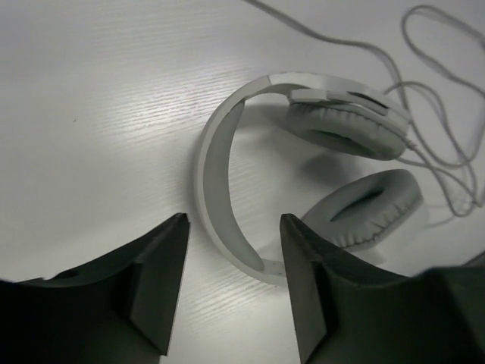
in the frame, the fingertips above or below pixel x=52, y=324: above
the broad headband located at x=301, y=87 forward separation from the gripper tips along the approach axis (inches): 5.0
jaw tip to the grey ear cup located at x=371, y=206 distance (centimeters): 14.3
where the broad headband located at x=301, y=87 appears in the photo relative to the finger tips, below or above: above
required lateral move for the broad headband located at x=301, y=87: right
